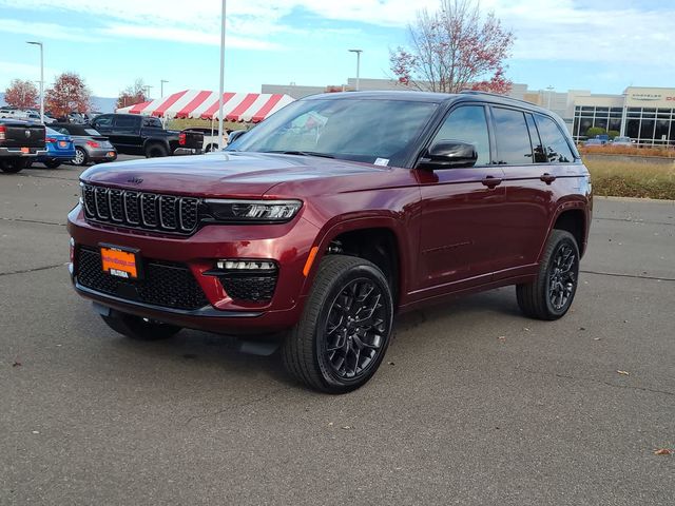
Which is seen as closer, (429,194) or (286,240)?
(286,240)

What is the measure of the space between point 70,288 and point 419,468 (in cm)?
441

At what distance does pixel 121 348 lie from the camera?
5059 millimetres

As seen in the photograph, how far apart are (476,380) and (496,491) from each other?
153 cm

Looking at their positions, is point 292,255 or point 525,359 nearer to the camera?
point 292,255

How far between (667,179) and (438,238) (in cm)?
1978

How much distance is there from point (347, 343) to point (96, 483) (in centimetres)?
167

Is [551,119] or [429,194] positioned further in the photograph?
[551,119]

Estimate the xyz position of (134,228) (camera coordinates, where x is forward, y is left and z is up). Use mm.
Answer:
(4129, 1139, 139)

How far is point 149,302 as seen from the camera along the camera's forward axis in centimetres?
411

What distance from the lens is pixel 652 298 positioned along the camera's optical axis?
7566mm

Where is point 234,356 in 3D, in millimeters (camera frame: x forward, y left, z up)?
(5008, 699, -707)

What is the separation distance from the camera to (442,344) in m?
5.57

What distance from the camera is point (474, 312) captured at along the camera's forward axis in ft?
22.0

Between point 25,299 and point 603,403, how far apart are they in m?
4.66

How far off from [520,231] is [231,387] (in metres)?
2.70

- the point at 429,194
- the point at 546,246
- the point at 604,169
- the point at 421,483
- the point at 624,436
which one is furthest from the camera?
the point at 604,169

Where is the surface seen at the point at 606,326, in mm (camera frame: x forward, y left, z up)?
(6375, -2333, -635)

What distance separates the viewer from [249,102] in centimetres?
3456

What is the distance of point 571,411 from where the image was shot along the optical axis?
4266 mm

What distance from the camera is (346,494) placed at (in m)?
3.17

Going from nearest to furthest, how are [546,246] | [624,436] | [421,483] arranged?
1. [421,483]
2. [624,436]
3. [546,246]

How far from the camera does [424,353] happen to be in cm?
530
